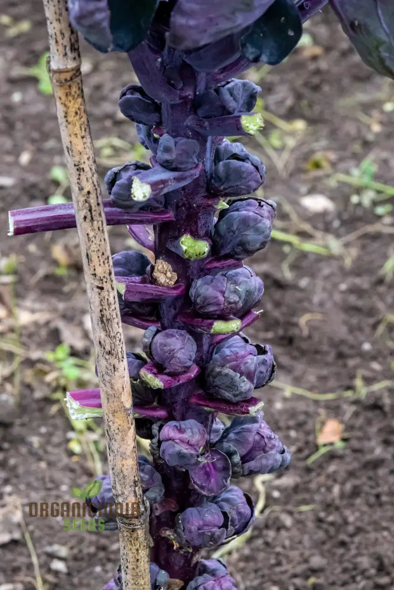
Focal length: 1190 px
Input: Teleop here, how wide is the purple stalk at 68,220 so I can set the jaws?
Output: 1.0 cm
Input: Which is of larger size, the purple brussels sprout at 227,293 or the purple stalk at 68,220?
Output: the purple stalk
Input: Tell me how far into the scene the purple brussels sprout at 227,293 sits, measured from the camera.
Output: 55.6 cm
